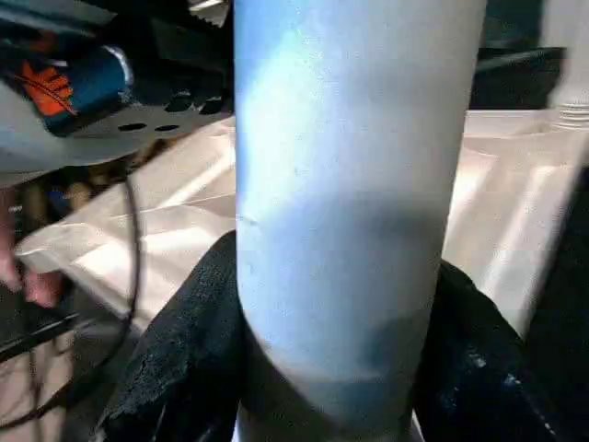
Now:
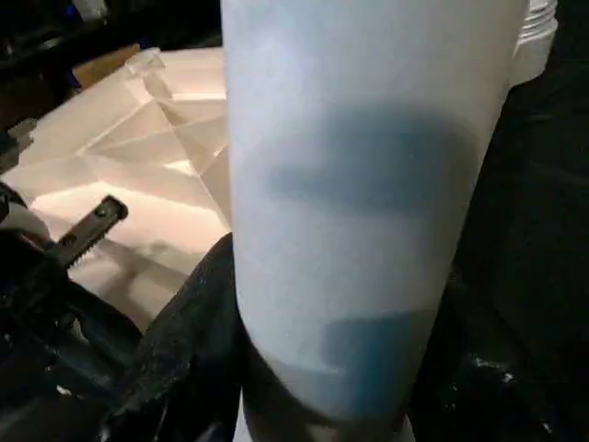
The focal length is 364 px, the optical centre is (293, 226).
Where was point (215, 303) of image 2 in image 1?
on the gripper
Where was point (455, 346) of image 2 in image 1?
on the gripper
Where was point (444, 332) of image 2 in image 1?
on the gripper
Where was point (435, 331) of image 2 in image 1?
on the gripper
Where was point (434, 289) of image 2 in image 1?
on the gripper
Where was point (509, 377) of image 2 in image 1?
on the gripper
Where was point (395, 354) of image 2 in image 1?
on the gripper
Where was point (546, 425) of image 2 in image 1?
on the gripper
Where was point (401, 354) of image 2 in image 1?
on the gripper
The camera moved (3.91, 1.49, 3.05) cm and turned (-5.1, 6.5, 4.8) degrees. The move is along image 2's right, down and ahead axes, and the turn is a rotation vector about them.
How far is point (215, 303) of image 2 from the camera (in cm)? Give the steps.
Match in image 1: it moves with the camera, so can't triangulate
Depth by eye ≈ 7.0 cm
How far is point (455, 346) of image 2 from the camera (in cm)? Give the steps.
Match in image 1: it moves with the camera, so can't triangulate
Depth by eye ≈ 6.5 cm
